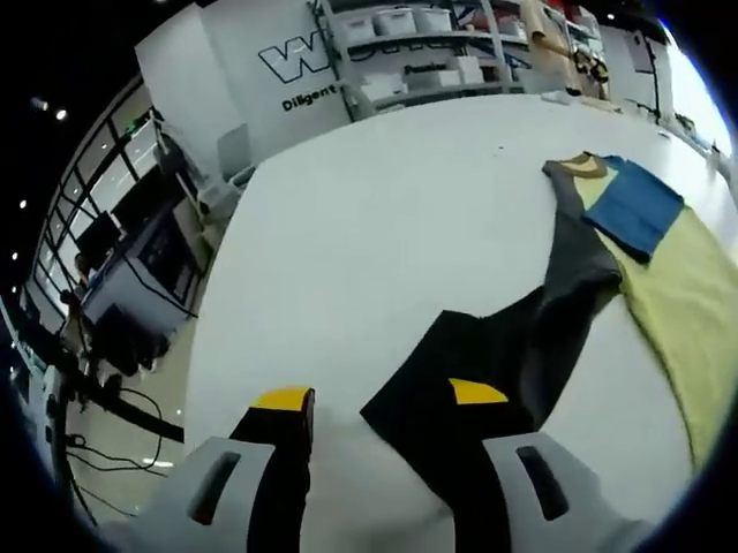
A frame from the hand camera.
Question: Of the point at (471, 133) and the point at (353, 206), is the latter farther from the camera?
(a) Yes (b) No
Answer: b

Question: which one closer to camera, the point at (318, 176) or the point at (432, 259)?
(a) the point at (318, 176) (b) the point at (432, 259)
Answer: b

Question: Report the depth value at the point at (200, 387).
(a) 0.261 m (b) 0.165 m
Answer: b

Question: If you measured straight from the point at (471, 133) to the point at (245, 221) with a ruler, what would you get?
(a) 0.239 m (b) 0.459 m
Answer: b

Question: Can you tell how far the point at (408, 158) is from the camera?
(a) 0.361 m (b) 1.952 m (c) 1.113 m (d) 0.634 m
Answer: a

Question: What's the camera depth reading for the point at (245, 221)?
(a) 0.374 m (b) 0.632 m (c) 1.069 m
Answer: a

